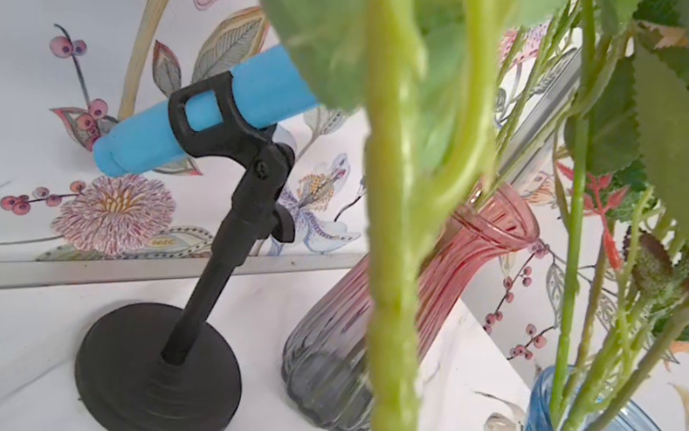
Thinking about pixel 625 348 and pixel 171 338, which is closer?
pixel 625 348

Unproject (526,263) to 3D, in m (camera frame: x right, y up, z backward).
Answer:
(0.243, -0.062, -0.762)

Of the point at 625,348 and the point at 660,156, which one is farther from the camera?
the point at 625,348

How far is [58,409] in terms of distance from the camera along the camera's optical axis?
36.2cm

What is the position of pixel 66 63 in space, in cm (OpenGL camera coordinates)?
(-16.4, 8.2, -37.9)

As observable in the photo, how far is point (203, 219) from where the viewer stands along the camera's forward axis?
0.531m

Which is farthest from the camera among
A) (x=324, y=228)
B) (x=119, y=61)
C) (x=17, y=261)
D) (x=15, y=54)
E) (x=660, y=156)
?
(x=324, y=228)

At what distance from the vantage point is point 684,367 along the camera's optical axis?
622 millimetres

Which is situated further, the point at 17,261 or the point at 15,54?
the point at 17,261

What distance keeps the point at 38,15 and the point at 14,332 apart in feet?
0.591

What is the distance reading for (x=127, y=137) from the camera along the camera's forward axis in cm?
36.8

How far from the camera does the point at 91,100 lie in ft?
1.323

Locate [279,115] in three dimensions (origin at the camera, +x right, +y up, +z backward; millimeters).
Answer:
(-33, 48, -325)

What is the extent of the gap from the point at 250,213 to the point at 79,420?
0.532 feet

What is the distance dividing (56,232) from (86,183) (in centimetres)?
4.7

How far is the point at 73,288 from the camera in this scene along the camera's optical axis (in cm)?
43.6

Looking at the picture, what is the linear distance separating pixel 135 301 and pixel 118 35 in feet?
0.588

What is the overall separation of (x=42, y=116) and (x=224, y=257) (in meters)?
0.146

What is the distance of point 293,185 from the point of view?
0.568 m

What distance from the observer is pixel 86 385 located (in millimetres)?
372

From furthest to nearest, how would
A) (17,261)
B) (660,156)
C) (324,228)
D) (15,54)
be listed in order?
1. (324,228)
2. (17,261)
3. (15,54)
4. (660,156)

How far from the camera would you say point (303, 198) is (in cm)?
58.7

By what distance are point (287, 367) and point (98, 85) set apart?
231 mm
